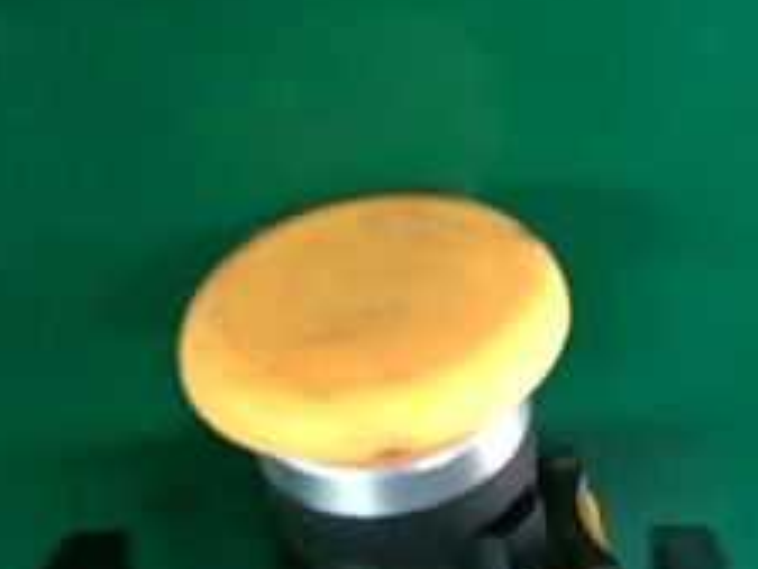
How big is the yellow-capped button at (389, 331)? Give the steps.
Physical span ≈ 4.1 cm
Edge pixels: (183, 331), (567, 331)
Span in the image = 567 - 183 = 384 px
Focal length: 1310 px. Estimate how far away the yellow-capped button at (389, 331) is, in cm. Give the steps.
Depth = focal length × physical span / span in the image = 1310 × 4.1 / 384 = 14.0 cm
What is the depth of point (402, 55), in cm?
14.0
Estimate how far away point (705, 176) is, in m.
0.150
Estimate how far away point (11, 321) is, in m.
0.145
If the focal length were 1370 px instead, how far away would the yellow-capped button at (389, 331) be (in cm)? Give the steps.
Depth = focal length × physical span / span in the image = 1370 × 4.1 / 384 = 14.6 cm
